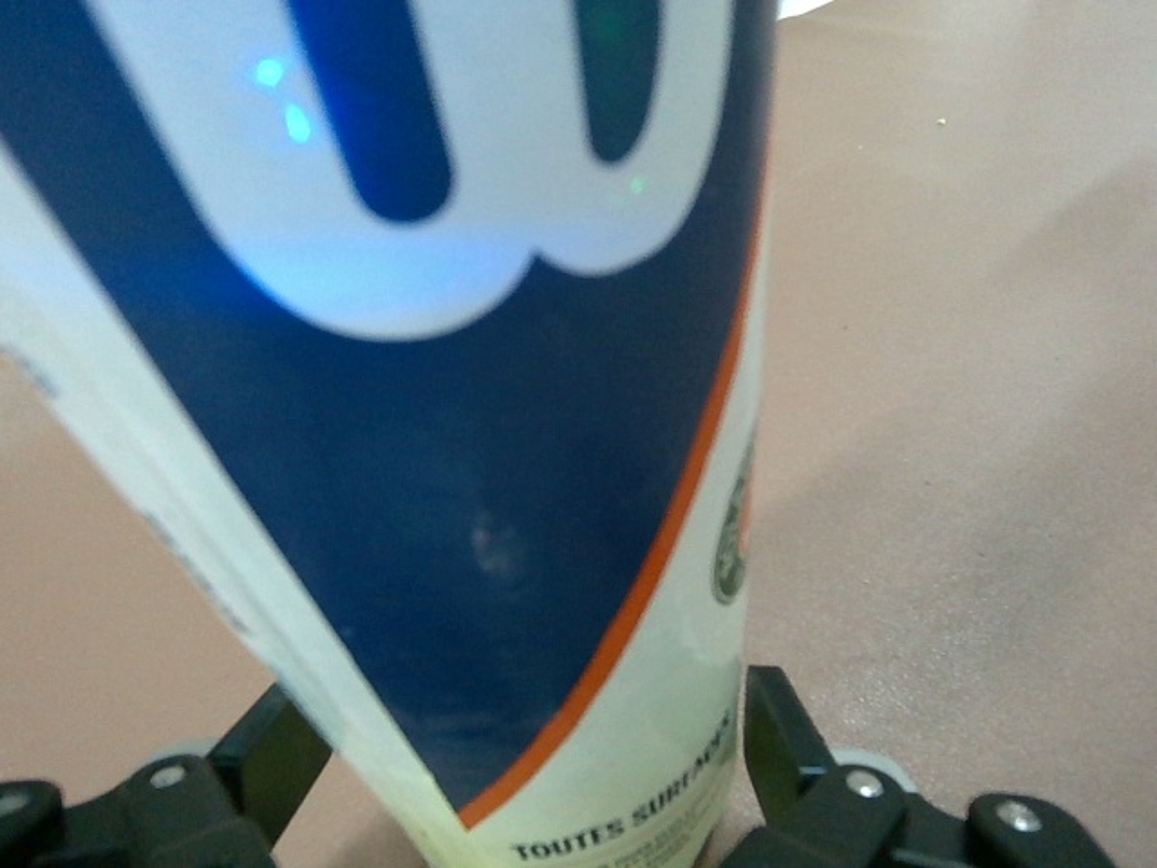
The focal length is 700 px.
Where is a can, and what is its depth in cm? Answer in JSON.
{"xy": [384, 288], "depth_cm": 4.2}
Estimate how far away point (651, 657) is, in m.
0.08
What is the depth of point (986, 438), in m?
0.24
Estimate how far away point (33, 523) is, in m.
0.27
